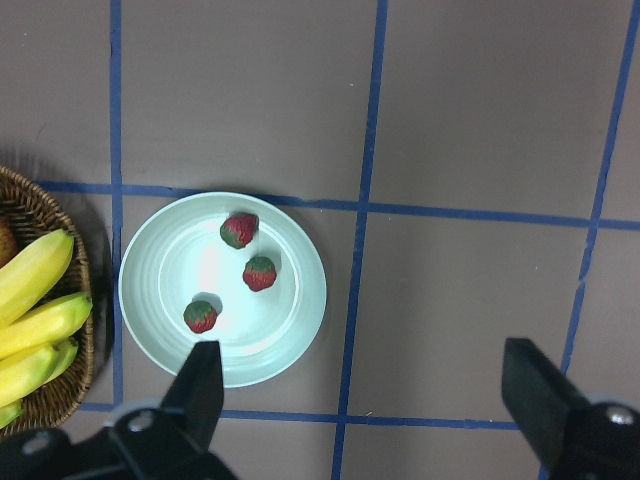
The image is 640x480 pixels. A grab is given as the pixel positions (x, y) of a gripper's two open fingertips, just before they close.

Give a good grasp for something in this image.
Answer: [[236, 260], [286, 278]]

